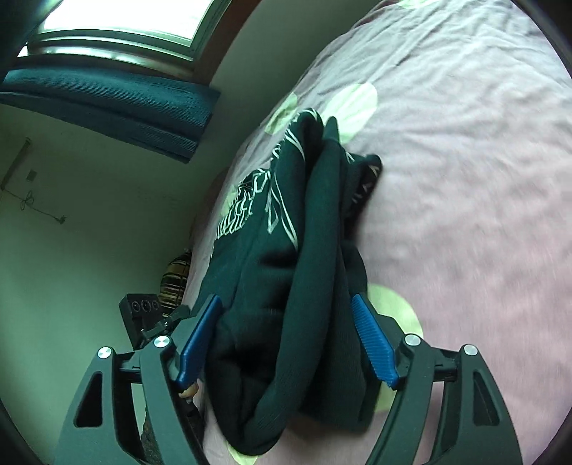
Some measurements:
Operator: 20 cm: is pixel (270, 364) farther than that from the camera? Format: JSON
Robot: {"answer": false}
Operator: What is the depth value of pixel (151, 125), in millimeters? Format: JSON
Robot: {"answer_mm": 530}
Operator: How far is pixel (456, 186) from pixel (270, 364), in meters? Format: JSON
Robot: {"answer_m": 0.154}
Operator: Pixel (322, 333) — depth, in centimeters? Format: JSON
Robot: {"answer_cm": 9.2}
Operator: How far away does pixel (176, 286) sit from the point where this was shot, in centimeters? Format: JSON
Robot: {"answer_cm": 81.6}
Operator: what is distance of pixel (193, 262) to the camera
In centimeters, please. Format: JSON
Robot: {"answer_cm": 75.8}
